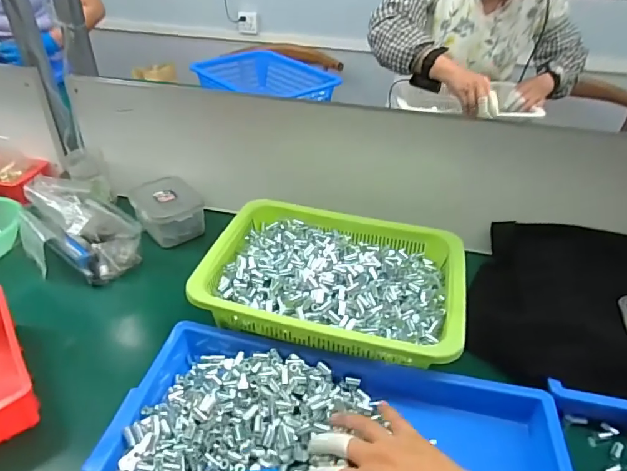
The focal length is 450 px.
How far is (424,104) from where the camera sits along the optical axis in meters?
1.199

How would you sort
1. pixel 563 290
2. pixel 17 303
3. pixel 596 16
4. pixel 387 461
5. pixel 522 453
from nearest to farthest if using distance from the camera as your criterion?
pixel 387 461 < pixel 522 453 < pixel 563 290 < pixel 17 303 < pixel 596 16

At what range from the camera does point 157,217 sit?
69.9 centimetres

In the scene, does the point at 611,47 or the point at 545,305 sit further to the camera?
the point at 611,47

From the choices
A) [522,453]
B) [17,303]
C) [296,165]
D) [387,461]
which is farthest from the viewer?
[296,165]

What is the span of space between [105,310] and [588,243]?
68.4cm

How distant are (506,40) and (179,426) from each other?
1219 millimetres

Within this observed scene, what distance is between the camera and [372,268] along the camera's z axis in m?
0.567

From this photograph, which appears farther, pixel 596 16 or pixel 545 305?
pixel 596 16

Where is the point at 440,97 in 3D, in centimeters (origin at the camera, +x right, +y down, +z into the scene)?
(31.8, -35.0, 116.0)

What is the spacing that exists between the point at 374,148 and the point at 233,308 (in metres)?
0.513

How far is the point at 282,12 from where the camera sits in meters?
2.029

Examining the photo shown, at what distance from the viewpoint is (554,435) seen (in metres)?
0.455

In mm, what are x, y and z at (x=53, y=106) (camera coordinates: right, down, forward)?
(-468, -232, 796)

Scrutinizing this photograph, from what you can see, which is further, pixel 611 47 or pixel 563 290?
pixel 611 47

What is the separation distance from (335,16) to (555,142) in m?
1.578

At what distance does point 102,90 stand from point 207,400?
570mm

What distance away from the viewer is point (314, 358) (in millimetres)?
519

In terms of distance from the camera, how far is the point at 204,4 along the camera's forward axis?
1.989 meters

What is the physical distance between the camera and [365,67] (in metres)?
1.928

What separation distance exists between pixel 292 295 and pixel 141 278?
0.305 metres

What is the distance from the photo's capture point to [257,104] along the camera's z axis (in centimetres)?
89.7

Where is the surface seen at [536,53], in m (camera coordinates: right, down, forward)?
(0.615, -0.505, 1.282)
